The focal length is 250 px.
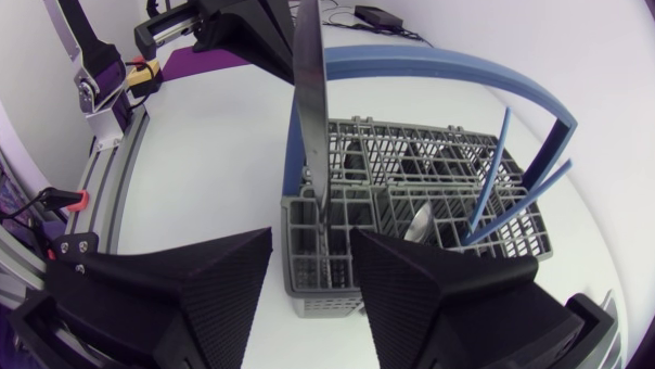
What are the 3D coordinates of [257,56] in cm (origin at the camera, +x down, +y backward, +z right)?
(-9.6, -16.3, -5.2)

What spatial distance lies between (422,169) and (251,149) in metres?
0.249

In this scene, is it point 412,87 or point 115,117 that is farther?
point 412,87

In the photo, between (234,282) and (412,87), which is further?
(412,87)

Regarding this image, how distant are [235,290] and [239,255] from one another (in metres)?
0.013

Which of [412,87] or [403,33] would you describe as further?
[403,33]

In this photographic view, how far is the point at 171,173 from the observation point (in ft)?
1.001

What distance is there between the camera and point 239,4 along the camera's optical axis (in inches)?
4.82

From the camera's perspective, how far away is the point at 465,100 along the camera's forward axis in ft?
1.711

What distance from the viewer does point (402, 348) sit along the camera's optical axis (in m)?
0.068

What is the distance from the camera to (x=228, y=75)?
0.490 m

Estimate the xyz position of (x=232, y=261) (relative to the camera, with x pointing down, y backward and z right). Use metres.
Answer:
(0.025, -0.074, -0.030)

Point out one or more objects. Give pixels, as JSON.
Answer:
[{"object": "spoon", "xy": [420, 219]}, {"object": "silver knife", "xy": [311, 116]}, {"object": "basket", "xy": [411, 170]}]

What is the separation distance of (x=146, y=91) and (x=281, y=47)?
1.576 feet

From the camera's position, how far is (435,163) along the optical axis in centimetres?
19.2

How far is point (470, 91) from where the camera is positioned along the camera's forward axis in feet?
1.844

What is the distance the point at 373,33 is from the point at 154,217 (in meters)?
0.909

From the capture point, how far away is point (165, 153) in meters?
0.327
